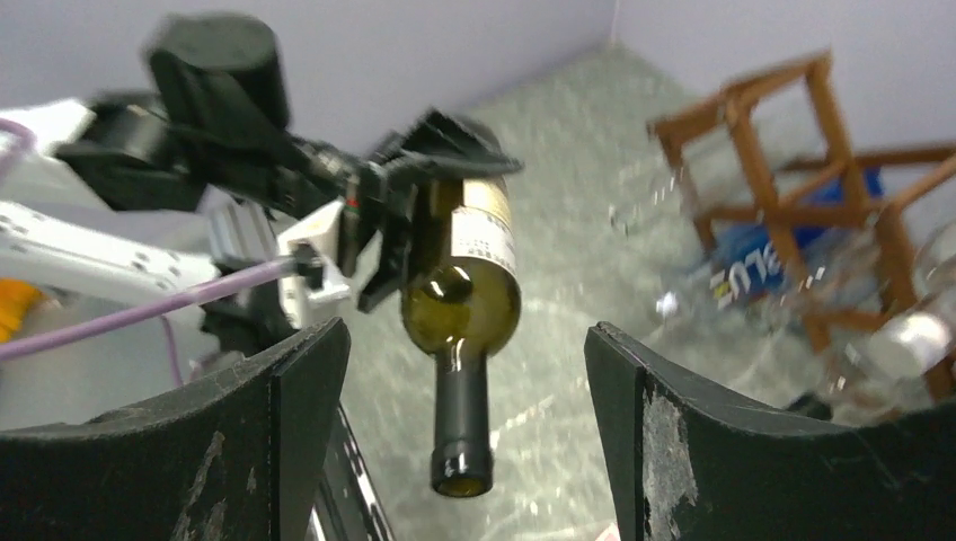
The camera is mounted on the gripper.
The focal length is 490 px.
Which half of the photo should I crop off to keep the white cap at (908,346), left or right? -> left
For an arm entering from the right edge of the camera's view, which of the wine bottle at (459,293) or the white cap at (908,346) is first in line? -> the white cap
